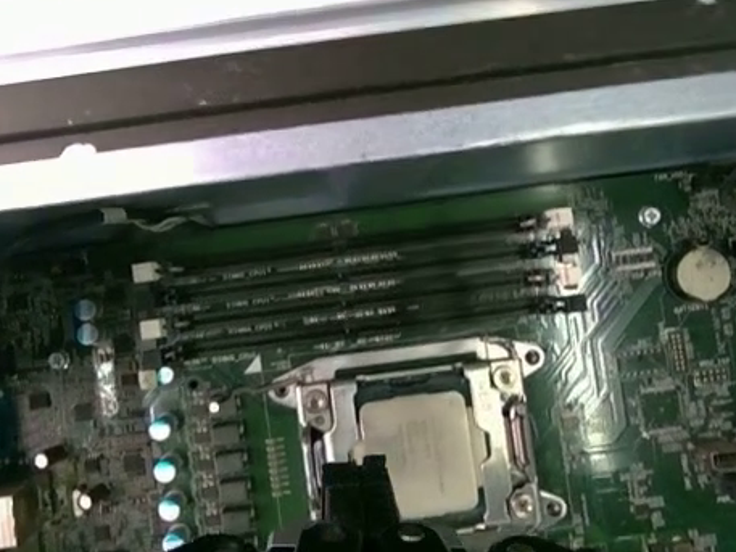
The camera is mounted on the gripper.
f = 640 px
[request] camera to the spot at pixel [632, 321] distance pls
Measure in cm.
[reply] I'd estimate 24.8cm.
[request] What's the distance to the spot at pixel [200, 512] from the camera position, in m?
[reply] Roughly 0.236m from the viewpoint.
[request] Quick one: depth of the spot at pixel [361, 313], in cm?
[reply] Maybe 23.9cm.
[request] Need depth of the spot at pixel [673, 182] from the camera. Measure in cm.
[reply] Roughly 24.9cm.
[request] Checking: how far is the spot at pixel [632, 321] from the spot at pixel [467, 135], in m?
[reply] Somewhere around 0.180m.
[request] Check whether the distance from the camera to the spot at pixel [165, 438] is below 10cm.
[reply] no
